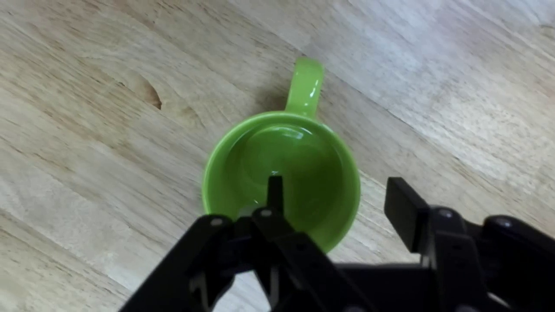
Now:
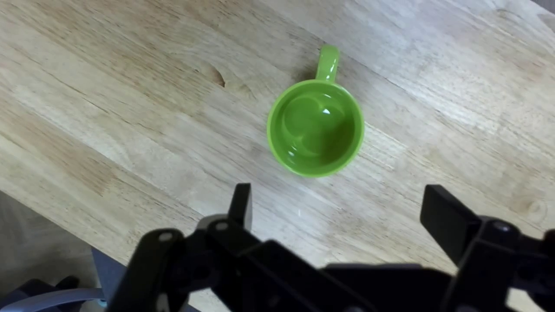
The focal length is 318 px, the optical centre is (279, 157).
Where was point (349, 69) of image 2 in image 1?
[336, 94]
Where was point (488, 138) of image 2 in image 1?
[523, 199]
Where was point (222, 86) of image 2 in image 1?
[157, 107]
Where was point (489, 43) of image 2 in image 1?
[529, 70]
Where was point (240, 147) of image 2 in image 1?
[181, 194]
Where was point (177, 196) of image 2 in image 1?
[89, 259]
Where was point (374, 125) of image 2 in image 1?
[369, 173]
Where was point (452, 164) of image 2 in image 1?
hidden
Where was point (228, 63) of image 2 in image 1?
[167, 75]
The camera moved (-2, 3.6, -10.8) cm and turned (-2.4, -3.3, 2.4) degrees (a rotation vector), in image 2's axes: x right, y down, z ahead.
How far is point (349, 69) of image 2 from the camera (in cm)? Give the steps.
Same point in image 1: (336, 94)
Lens distortion: small
With the camera's turn undone = (336, 94) rotated by (2.4, 3.3, -2.4) degrees = (353, 76)
Parallax in y = 76 - 69 = 7 px, too small to triangulate
Estimated depth ≈ 35.8 cm
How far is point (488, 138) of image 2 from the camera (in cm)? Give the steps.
Same point in image 1: (523, 199)
Lens distortion: small
With the camera's turn undone = (523, 199) rotated by (2.4, 3.3, -2.4) degrees = (554, 176)
Parallax in x = 554 - 488 = 66 px
Pixels from centre = 554 - 279 = 275 px
Depth = (focal length × move right - pixels from centre × move ahead) / parallax = (318 × (-2) - 275 × (-10.8)) / 66 = (-636 - (-2970)) / 66 = 2334 / 66 = 35.4 cm
